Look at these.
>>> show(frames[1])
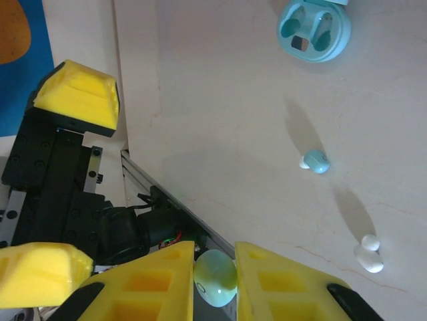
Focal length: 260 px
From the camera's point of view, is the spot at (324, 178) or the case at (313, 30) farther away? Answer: spot at (324, 178)
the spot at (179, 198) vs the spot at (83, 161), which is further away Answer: spot at (179, 198)
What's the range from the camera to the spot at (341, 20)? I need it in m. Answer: 0.170
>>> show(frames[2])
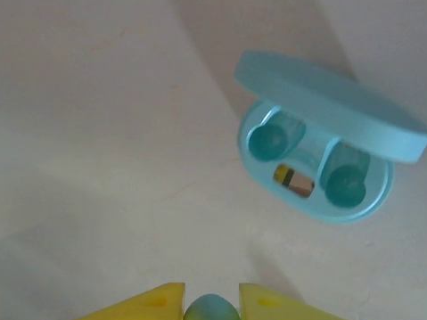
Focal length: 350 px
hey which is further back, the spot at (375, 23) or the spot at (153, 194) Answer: spot at (153, 194)
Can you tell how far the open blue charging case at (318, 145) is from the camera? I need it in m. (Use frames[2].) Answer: 0.126
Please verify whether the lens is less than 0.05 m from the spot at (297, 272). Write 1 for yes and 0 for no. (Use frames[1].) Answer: 0
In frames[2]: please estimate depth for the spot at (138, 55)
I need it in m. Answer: 0.182
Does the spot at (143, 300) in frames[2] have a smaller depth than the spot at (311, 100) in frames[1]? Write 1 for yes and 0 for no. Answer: 1
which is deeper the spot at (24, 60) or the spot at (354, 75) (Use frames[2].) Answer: spot at (24, 60)
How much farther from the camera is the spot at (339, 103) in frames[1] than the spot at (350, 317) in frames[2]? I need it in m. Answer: 0.050
